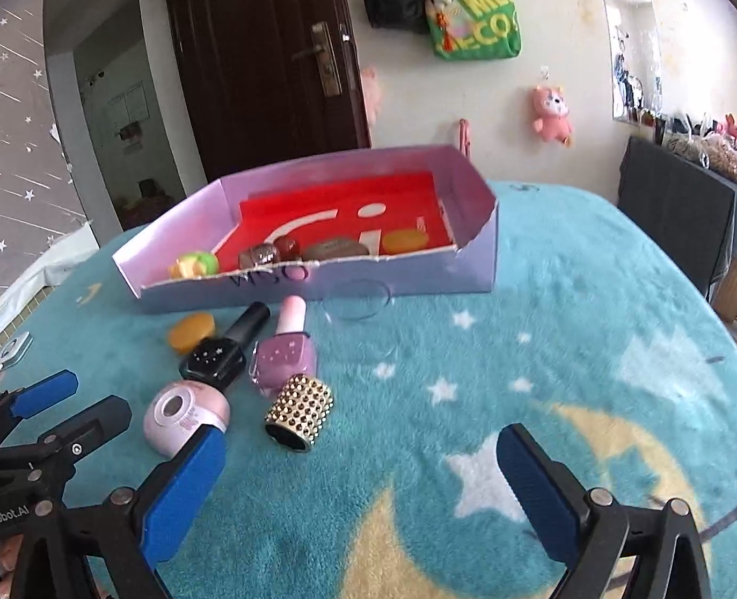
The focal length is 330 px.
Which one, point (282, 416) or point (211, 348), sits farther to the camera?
point (211, 348)

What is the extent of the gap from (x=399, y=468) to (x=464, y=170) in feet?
0.886

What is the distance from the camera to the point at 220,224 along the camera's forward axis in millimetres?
403

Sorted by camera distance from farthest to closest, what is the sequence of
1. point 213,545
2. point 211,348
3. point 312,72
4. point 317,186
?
point 312,72 > point 317,186 > point 211,348 > point 213,545

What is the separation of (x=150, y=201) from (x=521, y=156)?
415.7 cm

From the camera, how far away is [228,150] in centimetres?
116.4

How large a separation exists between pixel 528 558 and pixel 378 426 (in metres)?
0.092

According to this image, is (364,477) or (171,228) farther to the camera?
(171,228)

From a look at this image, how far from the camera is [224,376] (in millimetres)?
168

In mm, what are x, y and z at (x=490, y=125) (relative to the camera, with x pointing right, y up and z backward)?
(475, 686, -1096)

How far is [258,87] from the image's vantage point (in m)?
0.934

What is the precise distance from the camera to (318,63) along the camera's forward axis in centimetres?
80.8

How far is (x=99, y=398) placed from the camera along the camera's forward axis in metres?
0.180

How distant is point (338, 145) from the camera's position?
97.2 cm

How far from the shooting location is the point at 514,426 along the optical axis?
9.7cm

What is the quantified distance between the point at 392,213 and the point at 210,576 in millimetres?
346

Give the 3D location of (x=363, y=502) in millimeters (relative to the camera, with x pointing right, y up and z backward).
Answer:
(-2, -82, -115)

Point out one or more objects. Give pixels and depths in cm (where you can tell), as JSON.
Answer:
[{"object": "dark cabinet", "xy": [676, 218]}, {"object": "gold studded cylinder", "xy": [300, 414], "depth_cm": 13.2}]
